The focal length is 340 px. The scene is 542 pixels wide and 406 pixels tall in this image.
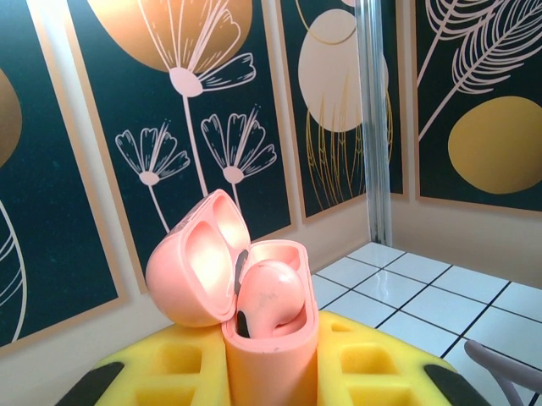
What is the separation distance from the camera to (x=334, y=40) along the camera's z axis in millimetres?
701

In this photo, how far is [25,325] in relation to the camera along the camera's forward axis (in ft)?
1.44

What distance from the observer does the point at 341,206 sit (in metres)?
0.79

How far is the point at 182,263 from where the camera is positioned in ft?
0.22

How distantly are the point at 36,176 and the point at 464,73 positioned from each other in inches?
28.58

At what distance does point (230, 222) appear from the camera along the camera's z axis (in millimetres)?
111

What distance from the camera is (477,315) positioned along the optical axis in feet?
1.70

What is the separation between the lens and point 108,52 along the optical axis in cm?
45.2

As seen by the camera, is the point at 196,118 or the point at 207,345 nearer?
the point at 207,345

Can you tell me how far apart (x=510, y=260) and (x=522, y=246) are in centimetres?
3.9

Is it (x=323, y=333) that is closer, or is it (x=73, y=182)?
(x=323, y=333)

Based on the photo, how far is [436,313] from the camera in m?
0.54

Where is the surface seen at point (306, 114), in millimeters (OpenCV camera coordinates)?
(77, -184, 683)

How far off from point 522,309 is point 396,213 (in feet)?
1.17

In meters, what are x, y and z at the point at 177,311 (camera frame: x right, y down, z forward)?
(-0.019, 0.022, 0.069)

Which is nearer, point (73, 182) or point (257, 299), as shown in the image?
point (257, 299)

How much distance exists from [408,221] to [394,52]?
1.265ft

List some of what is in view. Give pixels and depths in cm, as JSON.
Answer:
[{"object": "case", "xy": [269, 364], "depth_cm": 6.6}]
